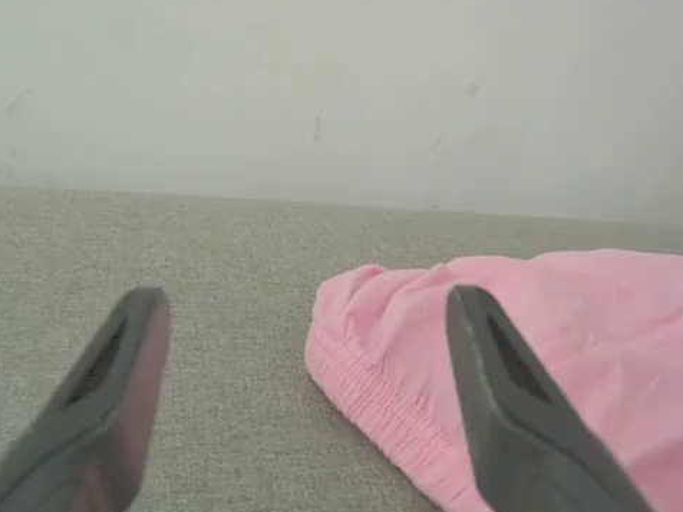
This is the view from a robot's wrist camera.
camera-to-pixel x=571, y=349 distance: 261mm
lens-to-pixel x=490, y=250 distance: 419mm
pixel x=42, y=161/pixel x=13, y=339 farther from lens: pixel x=42, y=161
